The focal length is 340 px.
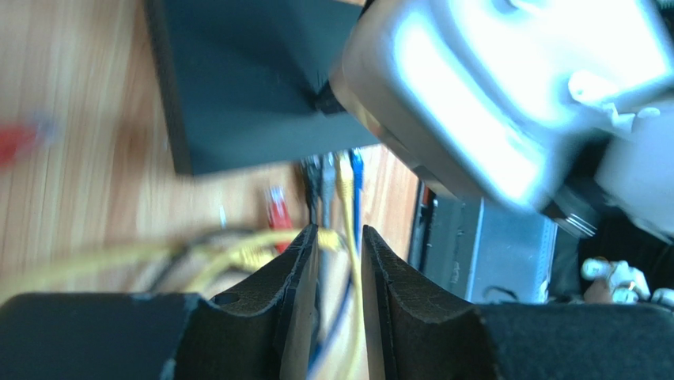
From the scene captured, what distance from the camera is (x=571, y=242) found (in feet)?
2.713

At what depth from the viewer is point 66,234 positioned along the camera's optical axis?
0.157 meters

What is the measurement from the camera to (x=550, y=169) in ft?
0.209

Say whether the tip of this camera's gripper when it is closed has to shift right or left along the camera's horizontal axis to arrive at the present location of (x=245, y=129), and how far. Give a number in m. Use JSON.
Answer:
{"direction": "left", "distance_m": 0.053}

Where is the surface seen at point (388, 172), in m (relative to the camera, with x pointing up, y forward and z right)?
(0.019, 0.324, 0.043)

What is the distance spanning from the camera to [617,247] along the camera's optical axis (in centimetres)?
79.3

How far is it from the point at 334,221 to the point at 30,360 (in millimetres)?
252

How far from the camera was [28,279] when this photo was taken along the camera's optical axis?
150 millimetres

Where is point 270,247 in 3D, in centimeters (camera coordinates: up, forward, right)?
(-3.8, 23.9, -5.1)

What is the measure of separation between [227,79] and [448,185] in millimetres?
144

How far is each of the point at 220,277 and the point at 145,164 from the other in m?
0.082

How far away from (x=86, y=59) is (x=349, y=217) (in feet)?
0.627

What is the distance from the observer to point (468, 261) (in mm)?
464

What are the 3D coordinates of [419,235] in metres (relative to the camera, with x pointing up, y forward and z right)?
(-0.048, 0.392, 0.088)

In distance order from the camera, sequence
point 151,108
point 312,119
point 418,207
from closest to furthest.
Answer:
point 151,108 < point 312,119 < point 418,207

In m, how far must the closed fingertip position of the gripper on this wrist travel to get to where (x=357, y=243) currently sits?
0.142

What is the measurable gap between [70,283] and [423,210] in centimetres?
32.1

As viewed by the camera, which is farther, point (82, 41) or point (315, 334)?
point (315, 334)

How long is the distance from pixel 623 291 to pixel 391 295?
0.917m

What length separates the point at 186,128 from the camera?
168mm

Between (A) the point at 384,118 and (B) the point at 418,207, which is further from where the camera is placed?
(B) the point at 418,207

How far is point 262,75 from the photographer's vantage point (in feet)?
0.633

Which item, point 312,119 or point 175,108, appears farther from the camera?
point 312,119

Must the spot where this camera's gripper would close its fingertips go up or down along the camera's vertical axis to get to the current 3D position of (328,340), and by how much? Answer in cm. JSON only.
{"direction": "down", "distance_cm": 10.7}

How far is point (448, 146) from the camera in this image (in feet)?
0.206

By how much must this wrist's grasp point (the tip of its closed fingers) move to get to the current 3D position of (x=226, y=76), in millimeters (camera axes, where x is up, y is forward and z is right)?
(80, 30, -60)

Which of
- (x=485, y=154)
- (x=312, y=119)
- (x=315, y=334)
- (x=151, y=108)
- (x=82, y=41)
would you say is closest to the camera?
(x=485, y=154)
